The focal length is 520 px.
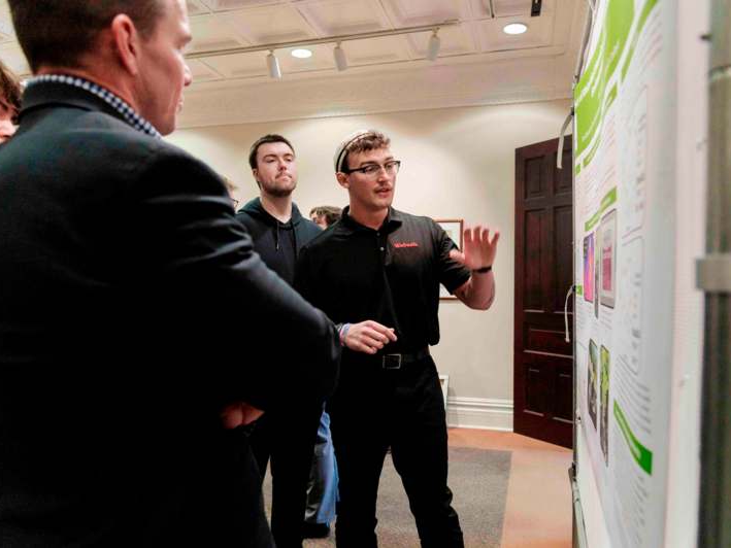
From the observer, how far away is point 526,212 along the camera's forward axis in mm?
4340

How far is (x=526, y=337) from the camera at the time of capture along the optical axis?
4344 millimetres

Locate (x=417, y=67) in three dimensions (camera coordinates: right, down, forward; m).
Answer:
(0.48, -1.93, 4.80)

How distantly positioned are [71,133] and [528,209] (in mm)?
4064

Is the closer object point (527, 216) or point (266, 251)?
point (266, 251)

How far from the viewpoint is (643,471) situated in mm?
604

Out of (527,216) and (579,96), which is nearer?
(579,96)

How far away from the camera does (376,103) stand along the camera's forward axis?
16.4 ft

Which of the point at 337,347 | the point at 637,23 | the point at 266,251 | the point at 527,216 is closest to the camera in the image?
the point at 637,23

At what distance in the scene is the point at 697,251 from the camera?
1.58 ft

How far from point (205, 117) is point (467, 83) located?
280 cm

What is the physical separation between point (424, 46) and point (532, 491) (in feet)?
11.8

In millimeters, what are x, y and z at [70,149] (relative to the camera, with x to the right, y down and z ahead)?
(-357, -151, 639)

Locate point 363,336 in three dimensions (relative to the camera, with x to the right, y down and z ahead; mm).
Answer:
(-6, 193, 1603)

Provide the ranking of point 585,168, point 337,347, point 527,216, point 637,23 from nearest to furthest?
1. point 637,23
2. point 337,347
3. point 585,168
4. point 527,216

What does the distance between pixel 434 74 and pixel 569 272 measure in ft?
7.32

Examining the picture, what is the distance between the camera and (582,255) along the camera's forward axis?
1.37m

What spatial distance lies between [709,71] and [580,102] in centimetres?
100

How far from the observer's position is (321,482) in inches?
105

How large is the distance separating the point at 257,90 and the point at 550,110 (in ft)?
9.57

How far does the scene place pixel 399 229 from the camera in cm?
200

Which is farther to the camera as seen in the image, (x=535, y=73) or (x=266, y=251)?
(x=535, y=73)

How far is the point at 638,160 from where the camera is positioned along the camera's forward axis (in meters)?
0.62
